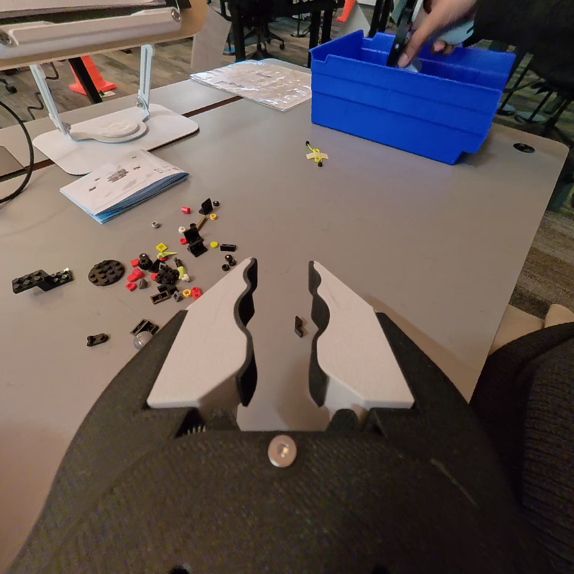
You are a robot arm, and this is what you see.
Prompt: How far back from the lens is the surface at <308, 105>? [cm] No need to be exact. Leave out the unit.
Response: 51

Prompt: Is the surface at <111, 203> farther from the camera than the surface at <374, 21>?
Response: No.

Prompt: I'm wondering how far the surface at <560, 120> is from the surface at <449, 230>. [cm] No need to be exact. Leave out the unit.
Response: 335

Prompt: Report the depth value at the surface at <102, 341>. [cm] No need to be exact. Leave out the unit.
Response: 20

